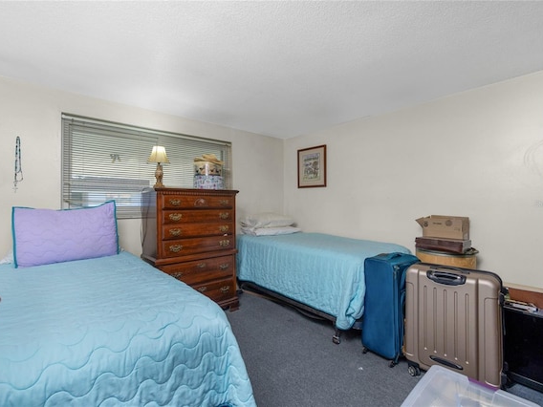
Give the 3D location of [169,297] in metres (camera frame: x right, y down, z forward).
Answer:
(-0.46, 0.42, 1.13)

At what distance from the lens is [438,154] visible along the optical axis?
2626mm

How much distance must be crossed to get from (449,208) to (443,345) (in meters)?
1.35

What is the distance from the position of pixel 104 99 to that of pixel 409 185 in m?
3.31

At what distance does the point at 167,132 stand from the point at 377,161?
250 cm

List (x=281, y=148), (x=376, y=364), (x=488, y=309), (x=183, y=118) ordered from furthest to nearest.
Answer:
(x=281, y=148) > (x=183, y=118) > (x=376, y=364) > (x=488, y=309)

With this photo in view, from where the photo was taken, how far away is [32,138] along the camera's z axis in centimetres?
215

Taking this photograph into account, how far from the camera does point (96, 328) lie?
0.85 meters

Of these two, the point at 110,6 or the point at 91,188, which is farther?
the point at 91,188

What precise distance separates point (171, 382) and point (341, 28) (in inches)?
78.4

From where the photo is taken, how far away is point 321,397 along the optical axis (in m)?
1.53

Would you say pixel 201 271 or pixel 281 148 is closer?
pixel 201 271

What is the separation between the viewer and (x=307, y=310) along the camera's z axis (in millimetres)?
2453

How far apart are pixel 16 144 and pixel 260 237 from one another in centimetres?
247

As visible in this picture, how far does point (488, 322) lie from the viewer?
1.58m

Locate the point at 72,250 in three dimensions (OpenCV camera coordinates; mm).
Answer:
(-1457, 346, 1815)

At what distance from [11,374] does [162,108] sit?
2.67 metres

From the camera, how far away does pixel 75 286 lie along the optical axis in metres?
1.26

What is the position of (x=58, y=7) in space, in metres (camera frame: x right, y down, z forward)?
(-1.14, -1.05, 1.33)

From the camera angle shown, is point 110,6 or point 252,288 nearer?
point 110,6

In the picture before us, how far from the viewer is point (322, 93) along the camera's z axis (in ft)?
8.17

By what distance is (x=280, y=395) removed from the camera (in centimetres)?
154

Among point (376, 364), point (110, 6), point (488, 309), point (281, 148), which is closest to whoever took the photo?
point (110, 6)
